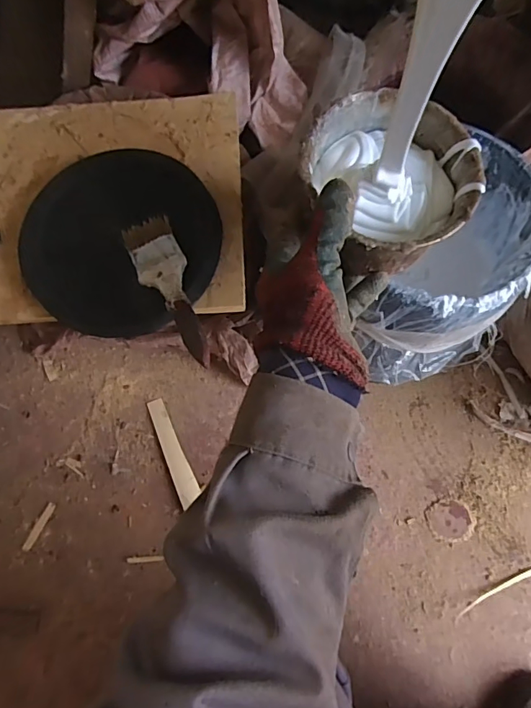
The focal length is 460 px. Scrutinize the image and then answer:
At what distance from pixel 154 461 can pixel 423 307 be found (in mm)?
484

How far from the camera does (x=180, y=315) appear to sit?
45.3 centimetres

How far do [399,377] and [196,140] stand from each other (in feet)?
1.214

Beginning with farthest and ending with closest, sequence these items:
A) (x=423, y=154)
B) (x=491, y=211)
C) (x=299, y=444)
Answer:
1. (x=491, y=211)
2. (x=423, y=154)
3. (x=299, y=444)

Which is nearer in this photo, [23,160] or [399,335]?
[399,335]

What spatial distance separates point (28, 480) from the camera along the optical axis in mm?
721

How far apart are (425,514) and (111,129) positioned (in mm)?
682

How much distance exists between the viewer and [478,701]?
2.067 feet

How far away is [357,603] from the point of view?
666 millimetres

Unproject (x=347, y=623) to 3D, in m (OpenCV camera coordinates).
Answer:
(0.118, 0.387, 0.660)

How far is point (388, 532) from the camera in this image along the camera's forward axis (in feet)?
2.258

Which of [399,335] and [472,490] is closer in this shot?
[399,335]

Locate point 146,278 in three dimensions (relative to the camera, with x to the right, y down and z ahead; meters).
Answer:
(-0.120, -0.076, 0.463)

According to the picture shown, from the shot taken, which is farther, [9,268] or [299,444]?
[9,268]

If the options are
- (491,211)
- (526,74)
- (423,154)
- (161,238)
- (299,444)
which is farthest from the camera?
(526,74)

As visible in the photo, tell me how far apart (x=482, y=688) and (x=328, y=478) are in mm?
577

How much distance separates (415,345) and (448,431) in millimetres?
291

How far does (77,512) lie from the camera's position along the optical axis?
0.707 meters

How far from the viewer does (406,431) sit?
72.6 centimetres

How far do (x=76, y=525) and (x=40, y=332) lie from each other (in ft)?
1.018

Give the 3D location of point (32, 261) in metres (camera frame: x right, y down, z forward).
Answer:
(-0.248, -0.099, 0.491)

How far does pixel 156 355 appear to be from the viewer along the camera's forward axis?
760mm

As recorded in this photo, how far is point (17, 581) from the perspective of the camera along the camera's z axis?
2.224 feet
